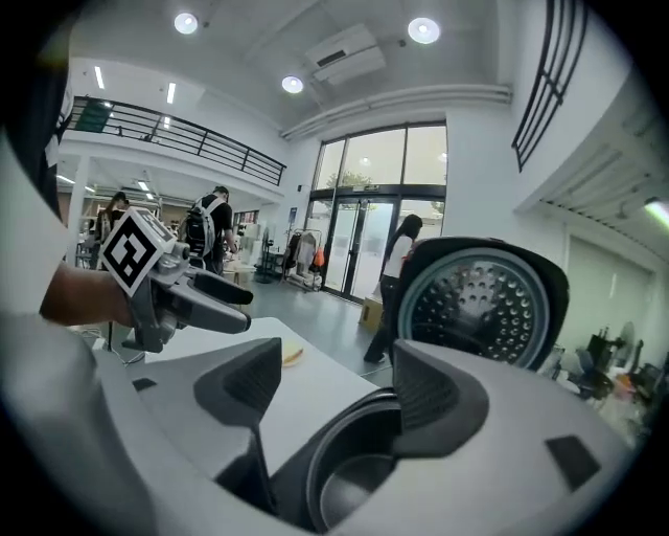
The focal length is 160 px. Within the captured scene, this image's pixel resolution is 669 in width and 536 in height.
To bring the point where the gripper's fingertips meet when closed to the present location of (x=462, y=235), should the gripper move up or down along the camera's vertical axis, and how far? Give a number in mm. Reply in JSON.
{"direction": "up", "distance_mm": 551}

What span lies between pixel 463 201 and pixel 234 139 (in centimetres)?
556.1

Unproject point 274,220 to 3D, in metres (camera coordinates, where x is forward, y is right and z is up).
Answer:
(4.883, -1.982, 1.457)

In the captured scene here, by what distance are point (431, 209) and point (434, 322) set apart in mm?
3213

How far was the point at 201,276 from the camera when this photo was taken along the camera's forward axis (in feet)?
0.579

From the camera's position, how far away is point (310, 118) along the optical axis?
345.1cm

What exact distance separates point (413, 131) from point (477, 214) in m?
2.374

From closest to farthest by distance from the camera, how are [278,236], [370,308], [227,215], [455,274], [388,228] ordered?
1. [455,274]
2. [227,215]
3. [370,308]
4. [388,228]
5. [278,236]

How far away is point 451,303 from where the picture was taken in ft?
0.671

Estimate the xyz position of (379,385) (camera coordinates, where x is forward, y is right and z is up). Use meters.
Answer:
(1.243, 0.421, -1.132)

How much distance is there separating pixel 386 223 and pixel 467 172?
186.3cm

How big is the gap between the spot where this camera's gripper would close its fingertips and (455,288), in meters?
0.208

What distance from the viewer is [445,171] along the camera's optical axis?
7.988 feet

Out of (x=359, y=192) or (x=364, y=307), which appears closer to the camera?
(x=364, y=307)

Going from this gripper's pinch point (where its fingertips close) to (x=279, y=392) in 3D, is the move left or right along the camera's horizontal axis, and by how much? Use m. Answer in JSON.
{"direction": "left", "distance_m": 0.148}

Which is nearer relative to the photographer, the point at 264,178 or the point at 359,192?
the point at 359,192

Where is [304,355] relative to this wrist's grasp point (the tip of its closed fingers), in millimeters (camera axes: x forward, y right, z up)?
(443, -109, -292)

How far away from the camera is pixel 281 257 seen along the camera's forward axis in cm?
435.6

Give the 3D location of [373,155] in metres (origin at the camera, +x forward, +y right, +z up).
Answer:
(3.326, 0.934, 2.646)

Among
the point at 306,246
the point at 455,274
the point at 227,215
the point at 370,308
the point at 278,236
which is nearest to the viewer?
the point at 455,274

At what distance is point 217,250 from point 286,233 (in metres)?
3.299

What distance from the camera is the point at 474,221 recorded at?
2.061m

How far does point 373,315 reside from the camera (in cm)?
241.1

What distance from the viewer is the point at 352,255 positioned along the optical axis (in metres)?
3.621

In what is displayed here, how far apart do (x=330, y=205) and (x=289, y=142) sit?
3.077 meters

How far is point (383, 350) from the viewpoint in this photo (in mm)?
1579

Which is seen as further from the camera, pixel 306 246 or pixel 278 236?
pixel 278 236
